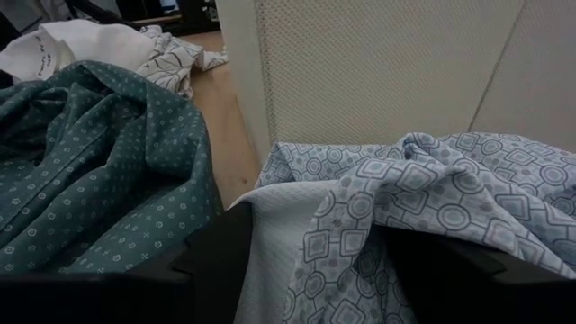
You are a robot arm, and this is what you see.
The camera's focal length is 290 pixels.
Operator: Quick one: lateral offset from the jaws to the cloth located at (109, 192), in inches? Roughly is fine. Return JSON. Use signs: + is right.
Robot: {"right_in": -5}
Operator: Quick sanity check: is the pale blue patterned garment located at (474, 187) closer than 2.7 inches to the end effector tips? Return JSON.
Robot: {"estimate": true}
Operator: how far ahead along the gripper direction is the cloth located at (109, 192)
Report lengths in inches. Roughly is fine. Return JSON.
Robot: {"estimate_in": 3}
